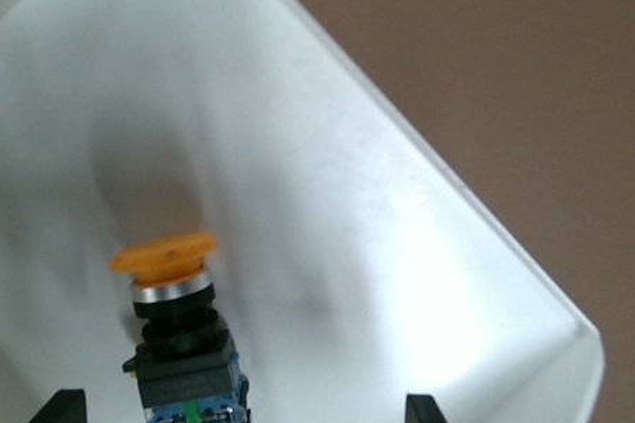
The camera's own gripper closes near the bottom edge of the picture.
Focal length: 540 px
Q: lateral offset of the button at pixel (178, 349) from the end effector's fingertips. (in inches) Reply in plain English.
To line the gripper up with the button at pixel (178, 349), it needs to move 1.0 inches to the left.

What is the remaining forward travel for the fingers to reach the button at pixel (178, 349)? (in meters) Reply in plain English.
The approach-axis offset between the TCP and the button at pixel (178, 349) is 0.019 meters.

